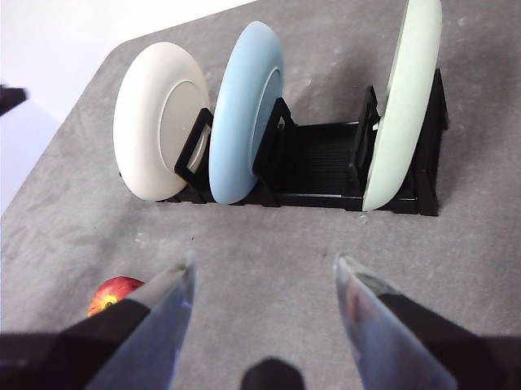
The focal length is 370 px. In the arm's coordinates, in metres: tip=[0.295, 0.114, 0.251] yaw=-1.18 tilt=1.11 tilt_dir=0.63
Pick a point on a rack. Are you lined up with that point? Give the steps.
Rack: pixel (326, 162)
Where the gripper would land, going straight down: below the picture
Gap right in the picture ≈ -0.020 m
Gap up in the picture ≈ 0.250 m
Picture right, in the arm's axes = (cos(yaw), sin(yaw)) = (cos(-1.18), sin(-1.18)) = (0.381, -0.925)
Picture up, in the arm's axes = (-sin(yaw), cos(yaw)) = (0.925, 0.381)
Move = gap right · picture right + gap up · picture up = -0.020 · (0.381, -0.925) + 0.250 · (0.925, 0.381) = (0.224, 0.114) m
Goal = tip + move = (0.295, 0.114) + (0.224, 0.114) = (0.519, 0.228) m
Distance to move = √(0.224² + 0.114²) = 0.251 m
Lined up (within 0.02 m)? 0.251 ≥ 0.02, so no
